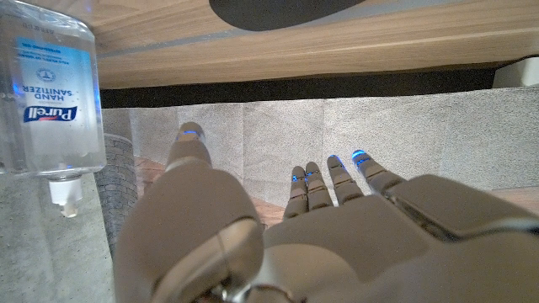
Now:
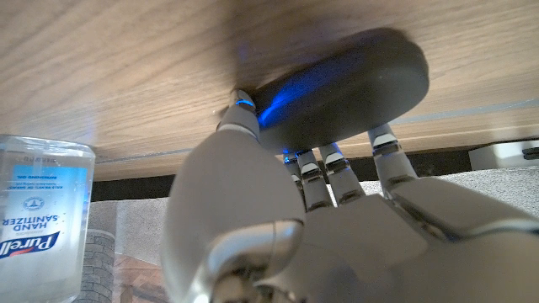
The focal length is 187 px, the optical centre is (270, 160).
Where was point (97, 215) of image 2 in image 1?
[112, 121]
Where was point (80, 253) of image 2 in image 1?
[100, 134]
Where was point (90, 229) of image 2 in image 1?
[108, 133]
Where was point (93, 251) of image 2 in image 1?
[115, 153]
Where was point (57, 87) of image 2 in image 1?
out of view
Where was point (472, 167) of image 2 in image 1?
[492, 88]
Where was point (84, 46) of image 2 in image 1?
out of view
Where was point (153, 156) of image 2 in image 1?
[154, 49]
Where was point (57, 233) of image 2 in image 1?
[75, 108]
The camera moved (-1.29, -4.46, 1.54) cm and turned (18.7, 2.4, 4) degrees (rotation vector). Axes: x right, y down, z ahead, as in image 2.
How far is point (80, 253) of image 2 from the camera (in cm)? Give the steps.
Match in image 1: (100, 134)
Lens distortion: small, but non-square pixels can throw off triangulation
Depth by eye ≈ 24.3 cm
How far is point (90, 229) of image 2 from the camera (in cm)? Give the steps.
Match in image 1: (108, 133)
Lens distortion: small, but non-square pixels can throw off triangulation
Depth by eye ≈ 68.5 cm
